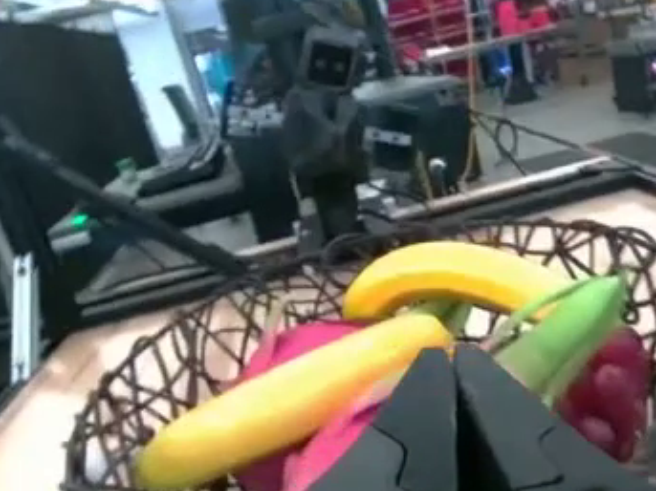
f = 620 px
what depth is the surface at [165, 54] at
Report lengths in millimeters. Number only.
4401
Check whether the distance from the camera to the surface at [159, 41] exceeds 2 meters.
Yes
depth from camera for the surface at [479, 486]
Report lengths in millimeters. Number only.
76
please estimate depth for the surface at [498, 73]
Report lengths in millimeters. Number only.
4832
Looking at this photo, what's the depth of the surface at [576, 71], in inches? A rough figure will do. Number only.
187
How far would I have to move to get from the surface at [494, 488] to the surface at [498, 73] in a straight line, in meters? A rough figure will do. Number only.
5.14
